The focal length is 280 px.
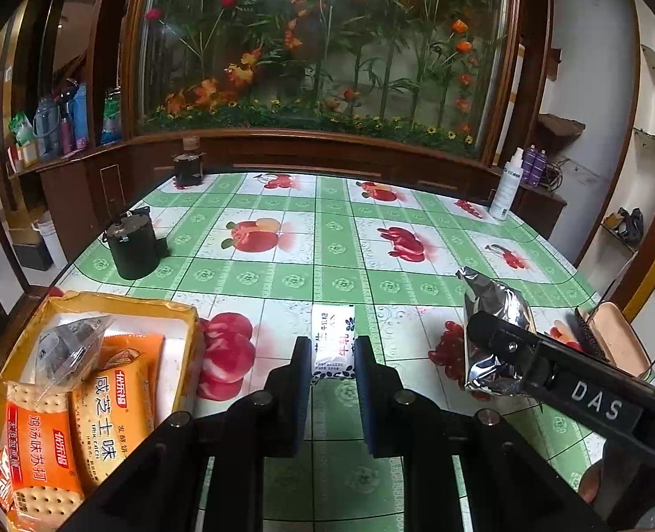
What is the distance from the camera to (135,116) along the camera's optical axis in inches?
36.82

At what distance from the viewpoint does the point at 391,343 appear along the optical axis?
23.4 centimetres

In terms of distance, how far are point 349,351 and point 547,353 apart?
0.082 metres

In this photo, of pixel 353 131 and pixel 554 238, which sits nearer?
pixel 353 131

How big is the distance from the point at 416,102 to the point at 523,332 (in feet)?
4.383

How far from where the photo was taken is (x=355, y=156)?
1.161 metres

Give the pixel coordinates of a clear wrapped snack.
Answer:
[67,351]

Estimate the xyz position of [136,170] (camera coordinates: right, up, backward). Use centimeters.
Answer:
(-94.8, 47.8, -105.7)

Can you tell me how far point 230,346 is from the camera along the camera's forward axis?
0.212m

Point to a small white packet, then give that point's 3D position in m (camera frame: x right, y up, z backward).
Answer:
(333, 345), at (0.002, -0.035, -0.117)

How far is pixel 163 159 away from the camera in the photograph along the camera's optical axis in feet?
3.457

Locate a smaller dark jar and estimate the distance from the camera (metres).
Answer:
[187,168], 0.451 metres

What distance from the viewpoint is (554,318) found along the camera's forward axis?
28.3 cm

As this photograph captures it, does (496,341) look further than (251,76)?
No

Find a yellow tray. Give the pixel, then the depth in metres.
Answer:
[124, 304], 0.174 metres

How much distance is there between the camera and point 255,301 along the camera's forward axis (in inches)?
10.15

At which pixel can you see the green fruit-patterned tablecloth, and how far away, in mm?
(290,280), 288 mm

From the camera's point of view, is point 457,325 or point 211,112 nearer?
point 457,325

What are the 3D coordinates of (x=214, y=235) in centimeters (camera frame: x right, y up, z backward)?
(-15.1, 4.1, -34.3)

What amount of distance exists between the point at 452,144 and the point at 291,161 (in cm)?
80.2

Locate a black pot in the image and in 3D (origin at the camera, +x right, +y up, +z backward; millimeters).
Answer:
(132,248), at (-206, 20, -236)

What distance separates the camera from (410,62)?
0.983m

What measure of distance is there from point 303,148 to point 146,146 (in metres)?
0.761
